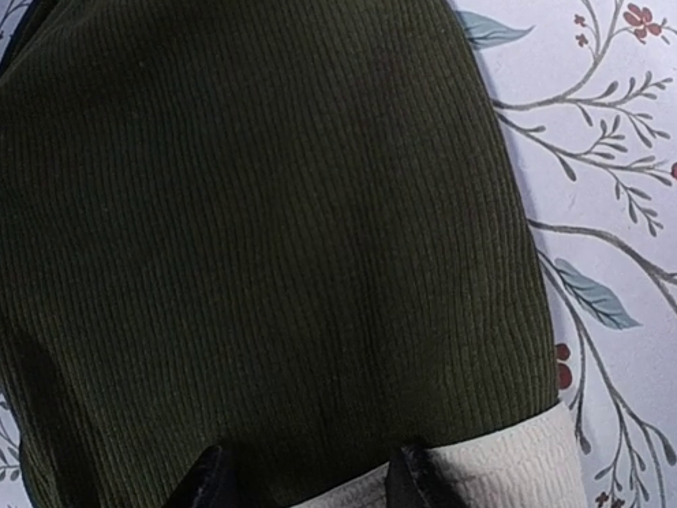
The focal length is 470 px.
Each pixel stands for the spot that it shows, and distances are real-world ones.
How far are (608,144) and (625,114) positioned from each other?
0.011 meters

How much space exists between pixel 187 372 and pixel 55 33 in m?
0.101

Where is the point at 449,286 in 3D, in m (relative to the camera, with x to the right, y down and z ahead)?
(0.024, 0.007, 0.097)

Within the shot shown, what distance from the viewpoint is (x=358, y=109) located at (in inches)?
4.06

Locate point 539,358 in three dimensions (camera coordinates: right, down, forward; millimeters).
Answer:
(44, 23, 95)

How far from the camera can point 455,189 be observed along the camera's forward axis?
0.099 m

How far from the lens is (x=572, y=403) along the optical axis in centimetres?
10.2

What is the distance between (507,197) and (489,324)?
0.092 feet

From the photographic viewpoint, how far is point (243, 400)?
0.327ft

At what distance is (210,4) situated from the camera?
0.105m

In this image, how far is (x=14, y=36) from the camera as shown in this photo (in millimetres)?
115

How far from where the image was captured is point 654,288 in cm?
10.2

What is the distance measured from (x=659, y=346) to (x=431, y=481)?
0.073m

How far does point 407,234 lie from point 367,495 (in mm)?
61

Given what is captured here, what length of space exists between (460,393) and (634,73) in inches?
3.87

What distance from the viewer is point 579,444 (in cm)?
10.1

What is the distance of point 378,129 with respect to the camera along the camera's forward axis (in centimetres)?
10.3

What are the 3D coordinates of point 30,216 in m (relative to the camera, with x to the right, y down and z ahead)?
(-0.079, -0.009, 0.101)
